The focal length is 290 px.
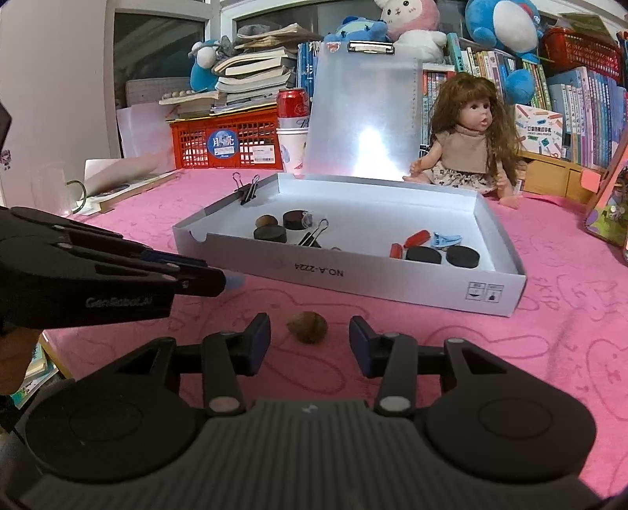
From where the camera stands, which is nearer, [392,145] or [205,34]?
[392,145]

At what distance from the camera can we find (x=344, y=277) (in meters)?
0.208

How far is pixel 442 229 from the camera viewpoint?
0.308m

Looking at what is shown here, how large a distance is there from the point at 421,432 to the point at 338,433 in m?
0.018

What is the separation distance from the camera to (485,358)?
70 millimetres

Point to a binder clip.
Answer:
[311, 237]

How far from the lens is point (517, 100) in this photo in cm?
42.1

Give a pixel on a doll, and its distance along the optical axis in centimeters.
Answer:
[467,145], 43.9 centimeters

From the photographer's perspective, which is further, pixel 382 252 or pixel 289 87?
pixel 289 87

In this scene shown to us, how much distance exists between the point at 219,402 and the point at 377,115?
0.573 metres

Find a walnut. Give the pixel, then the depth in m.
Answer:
(307,326), 0.166 m

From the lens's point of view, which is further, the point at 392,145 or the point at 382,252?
the point at 392,145

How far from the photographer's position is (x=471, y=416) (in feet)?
0.155

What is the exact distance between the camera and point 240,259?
23.7cm

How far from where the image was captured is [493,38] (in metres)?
0.407

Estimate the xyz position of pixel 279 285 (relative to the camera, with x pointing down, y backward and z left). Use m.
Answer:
(0.028, -0.227, 0.024)

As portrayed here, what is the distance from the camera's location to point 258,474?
0.037 metres

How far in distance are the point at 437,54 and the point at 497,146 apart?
261 mm

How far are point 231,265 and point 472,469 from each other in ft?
0.757

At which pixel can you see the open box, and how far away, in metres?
[393,283], 0.196 metres

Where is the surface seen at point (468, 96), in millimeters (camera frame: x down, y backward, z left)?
(-251, -383, -259)
